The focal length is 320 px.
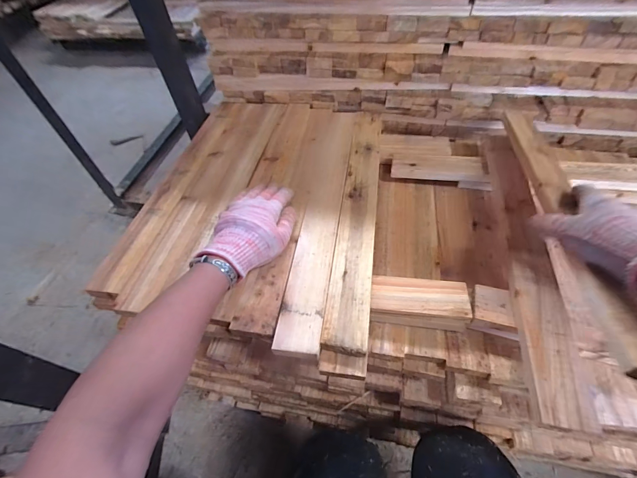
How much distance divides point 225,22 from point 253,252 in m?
0.499

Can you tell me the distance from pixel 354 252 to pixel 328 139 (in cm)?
26.9

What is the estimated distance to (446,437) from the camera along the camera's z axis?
1.369 ft

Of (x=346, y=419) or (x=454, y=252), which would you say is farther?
(x=346, y=419)

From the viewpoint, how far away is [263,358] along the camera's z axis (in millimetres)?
499

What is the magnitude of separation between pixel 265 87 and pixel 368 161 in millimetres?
318

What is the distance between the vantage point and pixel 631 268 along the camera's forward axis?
0.962 ft

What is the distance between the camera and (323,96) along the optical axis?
702mm

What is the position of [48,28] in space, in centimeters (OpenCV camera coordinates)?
(-169.5, -132.0, 203.1)

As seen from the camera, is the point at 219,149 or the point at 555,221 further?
the point at 219,149

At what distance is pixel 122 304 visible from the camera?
0.414 metres

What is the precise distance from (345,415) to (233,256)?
1.283 ft

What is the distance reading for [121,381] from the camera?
255 mm

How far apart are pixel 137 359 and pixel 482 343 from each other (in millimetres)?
396

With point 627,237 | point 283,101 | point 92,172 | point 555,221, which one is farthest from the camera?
point 92,172

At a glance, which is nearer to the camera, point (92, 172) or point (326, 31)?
point (326, 31)

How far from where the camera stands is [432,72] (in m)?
0.615

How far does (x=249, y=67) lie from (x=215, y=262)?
497mm

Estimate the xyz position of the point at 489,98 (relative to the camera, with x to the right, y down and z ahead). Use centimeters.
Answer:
(34.5, -28.3, 65.2)

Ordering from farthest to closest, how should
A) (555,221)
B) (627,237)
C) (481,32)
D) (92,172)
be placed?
(92,172) > (481,32) > (555,221) > (627,237)

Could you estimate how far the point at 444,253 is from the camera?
0.518m

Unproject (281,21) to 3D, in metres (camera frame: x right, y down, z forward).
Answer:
(-0.069, -0.405, 0.604)

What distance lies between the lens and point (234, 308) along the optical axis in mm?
395
